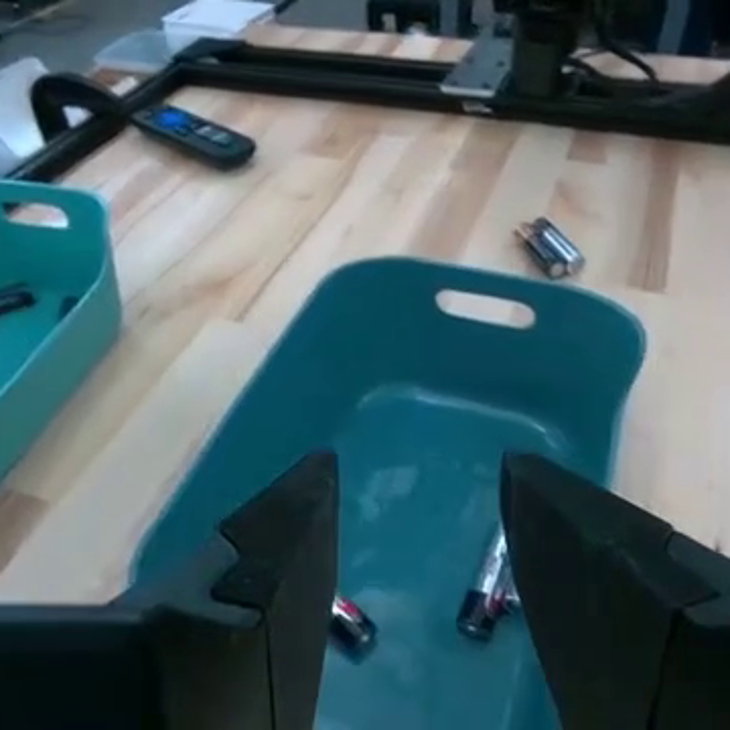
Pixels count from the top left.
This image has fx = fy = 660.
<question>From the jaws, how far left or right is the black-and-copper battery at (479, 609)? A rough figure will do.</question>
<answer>Right: 4 cm.</answer>
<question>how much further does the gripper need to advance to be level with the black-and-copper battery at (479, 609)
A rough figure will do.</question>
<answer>11 cm.</answer>
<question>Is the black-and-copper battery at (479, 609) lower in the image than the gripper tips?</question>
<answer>Yes.</answer>
